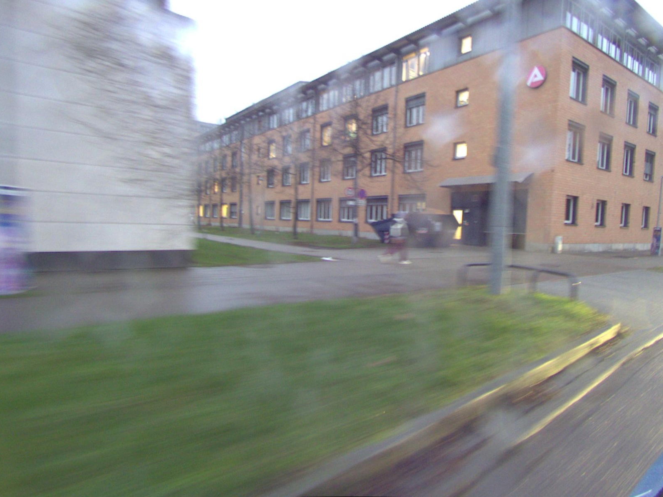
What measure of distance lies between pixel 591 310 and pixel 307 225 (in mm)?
34986

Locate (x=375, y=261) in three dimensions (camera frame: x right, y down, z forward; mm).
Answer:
(1394, 384, 12963)

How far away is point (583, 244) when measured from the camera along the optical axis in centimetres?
2238

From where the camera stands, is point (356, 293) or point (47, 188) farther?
point (47, 188)

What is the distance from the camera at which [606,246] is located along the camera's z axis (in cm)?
2416

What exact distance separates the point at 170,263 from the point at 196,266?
0.60m

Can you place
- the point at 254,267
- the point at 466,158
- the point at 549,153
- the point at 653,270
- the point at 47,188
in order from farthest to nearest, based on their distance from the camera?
the point at 466,158, the point at 549,153, the point at 653,270, the point at 254,267, the point at 47,188

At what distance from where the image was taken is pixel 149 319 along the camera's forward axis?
9794 millimetres

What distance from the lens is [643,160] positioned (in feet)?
87.1

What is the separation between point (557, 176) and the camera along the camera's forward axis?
2034 cm

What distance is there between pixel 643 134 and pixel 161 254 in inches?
1203

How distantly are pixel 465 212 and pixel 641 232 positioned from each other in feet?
43.0

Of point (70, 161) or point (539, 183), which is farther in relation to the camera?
point (539, 183)

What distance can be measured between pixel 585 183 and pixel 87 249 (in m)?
23.5

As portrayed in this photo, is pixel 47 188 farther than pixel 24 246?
Yes

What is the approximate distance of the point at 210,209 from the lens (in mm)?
64118

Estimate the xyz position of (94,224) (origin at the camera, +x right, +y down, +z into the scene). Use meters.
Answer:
(-5.13, -0.50, 9.18)

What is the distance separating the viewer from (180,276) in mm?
8772

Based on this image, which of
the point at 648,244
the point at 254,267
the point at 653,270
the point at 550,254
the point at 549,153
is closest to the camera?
the point at 254,267

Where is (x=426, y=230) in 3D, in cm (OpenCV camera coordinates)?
(508, -95, 2169)

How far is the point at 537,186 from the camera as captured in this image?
21078 mm

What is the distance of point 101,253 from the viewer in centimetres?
926

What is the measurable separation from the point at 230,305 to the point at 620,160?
2747cm
